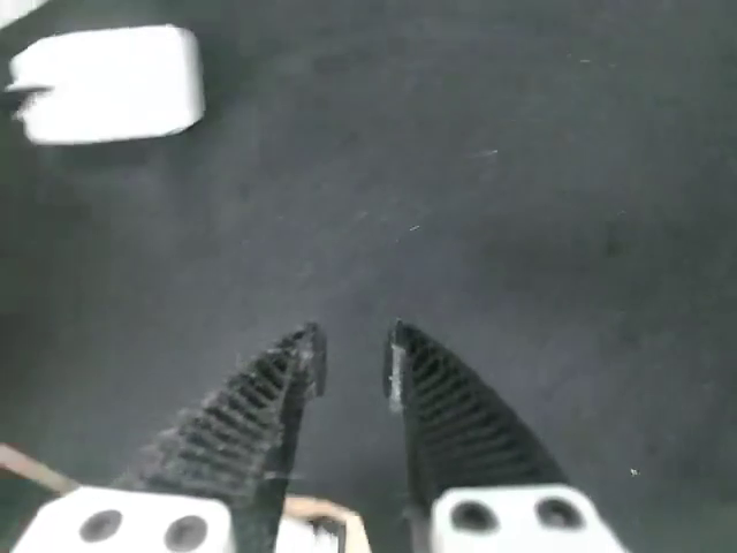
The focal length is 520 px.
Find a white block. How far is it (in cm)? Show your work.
Location: (109, 83)
Edges: (31, 92), (201, 76)
Apparent size = √((201 − 31)² + (92 − 76)²) = 171 px
Actual size ≈ 6.0 cm
Depth = focal length × actual size / apparent size = 520 × 6.0 / 171 = 18.2 cm
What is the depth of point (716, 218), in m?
0.201
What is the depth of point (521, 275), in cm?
20.8
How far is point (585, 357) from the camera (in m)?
0.219
